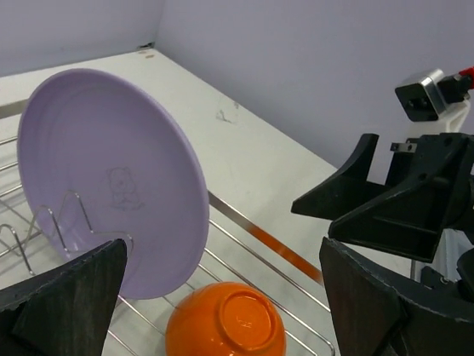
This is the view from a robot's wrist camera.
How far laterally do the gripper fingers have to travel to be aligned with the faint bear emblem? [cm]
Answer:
Left 9.0 cm
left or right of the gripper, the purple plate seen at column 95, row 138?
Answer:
Left
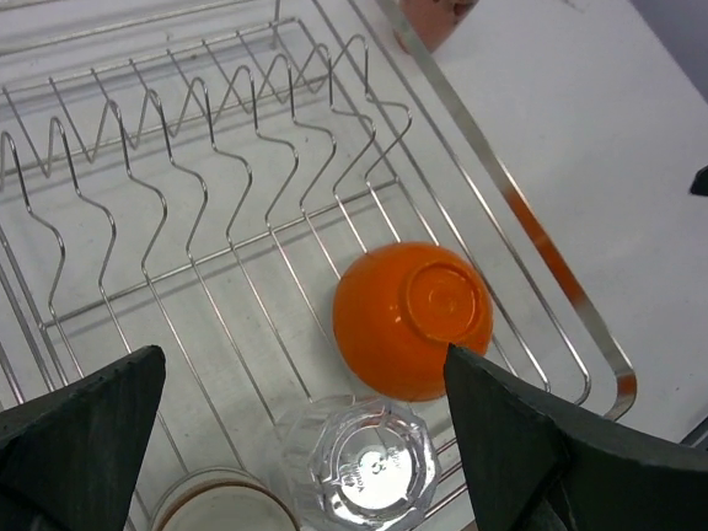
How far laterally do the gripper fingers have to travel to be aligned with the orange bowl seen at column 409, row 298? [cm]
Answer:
Right 6.1 cm
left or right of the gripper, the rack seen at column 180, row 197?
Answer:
Left
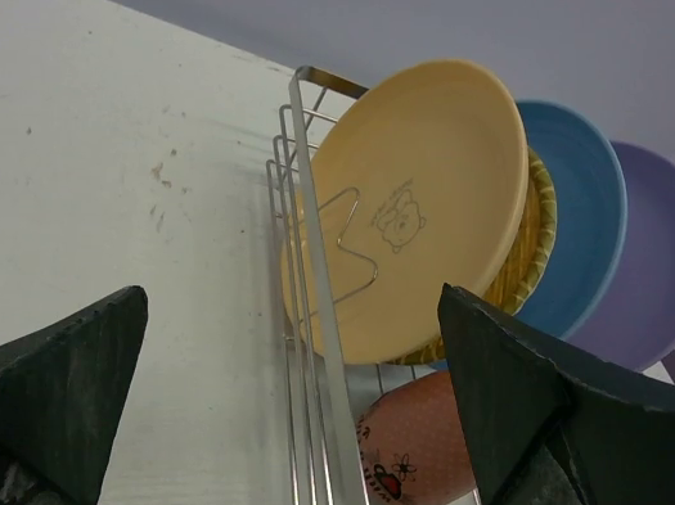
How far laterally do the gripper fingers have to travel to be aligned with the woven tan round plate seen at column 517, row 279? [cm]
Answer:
Right 12.1 cm
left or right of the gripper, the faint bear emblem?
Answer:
Right
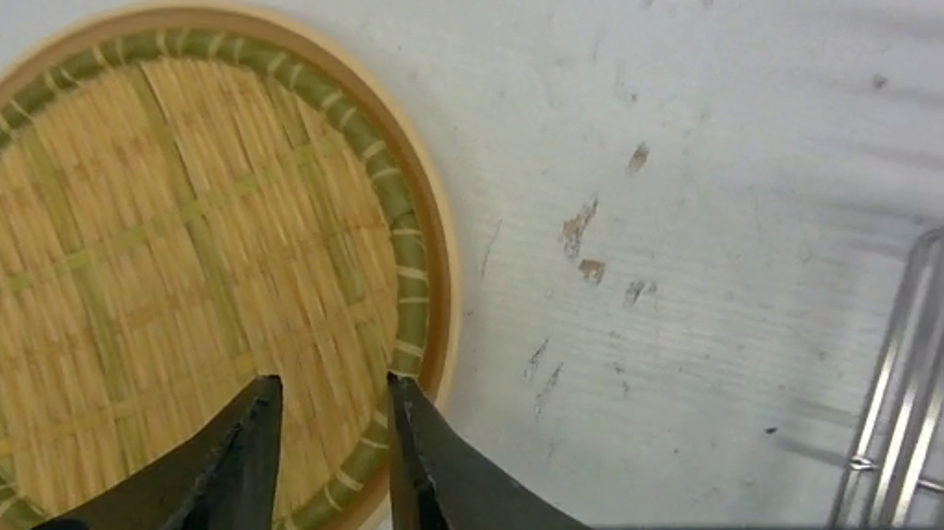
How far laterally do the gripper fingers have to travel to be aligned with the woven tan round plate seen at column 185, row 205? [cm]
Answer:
Left 5.1 cm
